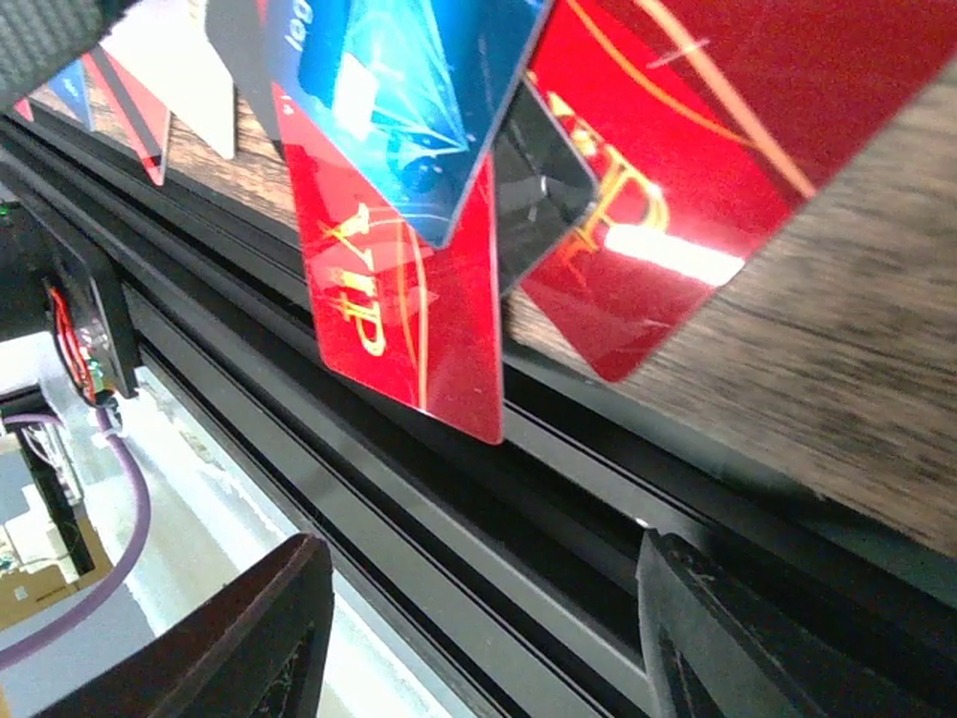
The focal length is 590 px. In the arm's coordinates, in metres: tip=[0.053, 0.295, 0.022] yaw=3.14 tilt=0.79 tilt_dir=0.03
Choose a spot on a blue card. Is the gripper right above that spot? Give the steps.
Blue card: pixel (407, 81)
Spot straight below the gripper: (556, 515)
Gap right in the image ≈ -0.023 m
Gap up in the image ≈ 0.071 m
Image right, in the arm's axes = (cos(yaw), sin(yaw)) = (cos(3.14), sin(3.14)) = (-1.000, 0.002)
Image up, in the arm's axes = (-sin(yaw), cos(yaw)) = (-0.002, -1.000)
Move = gap right × image right + gap up × image up = -0.023 × (-1.000, 0.002) + 0.071 × (-0.002, -1.000) = (0.023, -0.071) m
New position = tip + move = (0.053, 0.295) + (0.023, -0.071) = (0.076, 0.224) m
Length of the move = √(0.023² + (-0.071)²) = 0.075 m
Lined up (within 0.02 m)? 0.075 ≥ 0.02, so no
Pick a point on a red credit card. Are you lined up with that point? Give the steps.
Red credit card: pixel (712, 115)
Spot straight below the gripper: (556, 515)
Gap right in the image ≈ 0.021 m
Gap up in the image ≈ 0.068 m
Image right, in the arm's axes = (cos(yaw), sin(yaw)) = (cos(3.14), sin(3.14)) = (-1.000, 0.002)
Image up, in the arm's axes = (-sin(yaw), cos(yaw)) = (-0.002, -1.000)
Move = gap right × image right + gap up × image up = 0.021 × (-1.000, 0.002) + 0.068 × (-0.002, -1.000) = (-0.021, -0.068) m
New position = tip + move = (0.053, 0.295) + (-0.021, -0.068) = (0.032, 0.227) m
Length of the move = √((-0.021)² + (-0.068)²) = 0.071 m
Lined up (within 0.02 m)? 0.071 ≥ 0.02, so no
